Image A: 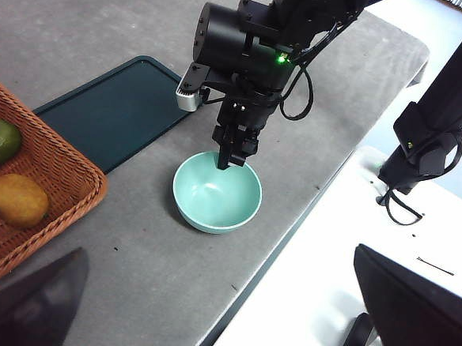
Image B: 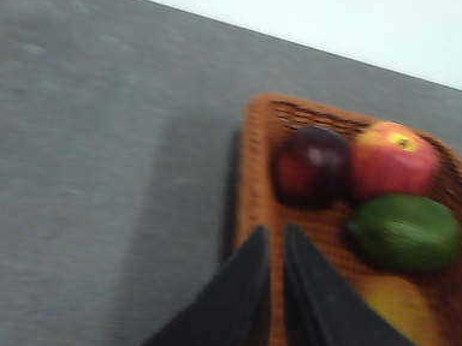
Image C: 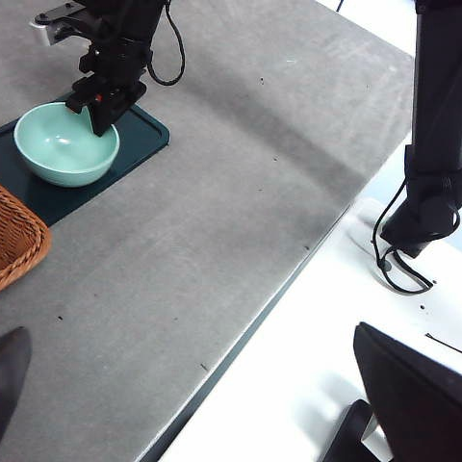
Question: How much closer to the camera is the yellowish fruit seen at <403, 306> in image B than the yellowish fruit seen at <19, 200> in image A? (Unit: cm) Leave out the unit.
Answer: 10.8

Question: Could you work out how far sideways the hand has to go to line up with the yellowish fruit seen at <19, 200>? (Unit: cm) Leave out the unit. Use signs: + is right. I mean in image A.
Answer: -23.6

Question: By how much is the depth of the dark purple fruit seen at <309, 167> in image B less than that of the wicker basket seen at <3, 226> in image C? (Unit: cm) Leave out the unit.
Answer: 6.2

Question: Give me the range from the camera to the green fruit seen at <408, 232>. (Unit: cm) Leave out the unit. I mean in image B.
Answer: 37.7

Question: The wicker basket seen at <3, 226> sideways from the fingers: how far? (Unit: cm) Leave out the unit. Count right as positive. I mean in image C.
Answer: -20.4

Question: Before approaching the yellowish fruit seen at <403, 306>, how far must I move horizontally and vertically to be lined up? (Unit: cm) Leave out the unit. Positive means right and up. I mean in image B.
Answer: (7.1, -14.3)

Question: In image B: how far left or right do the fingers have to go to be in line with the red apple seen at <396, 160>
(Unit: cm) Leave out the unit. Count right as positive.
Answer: 9.0

